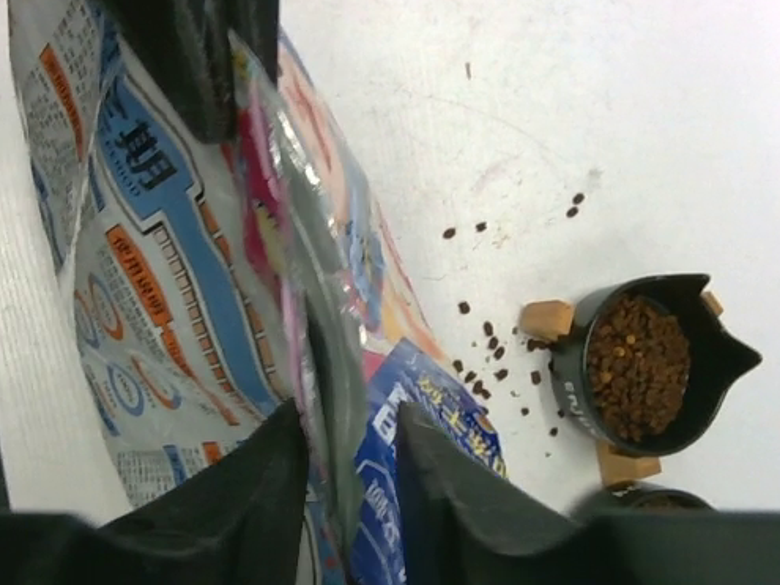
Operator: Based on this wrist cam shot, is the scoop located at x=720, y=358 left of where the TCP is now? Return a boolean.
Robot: false
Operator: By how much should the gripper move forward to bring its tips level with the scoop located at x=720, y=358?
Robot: 195 mm
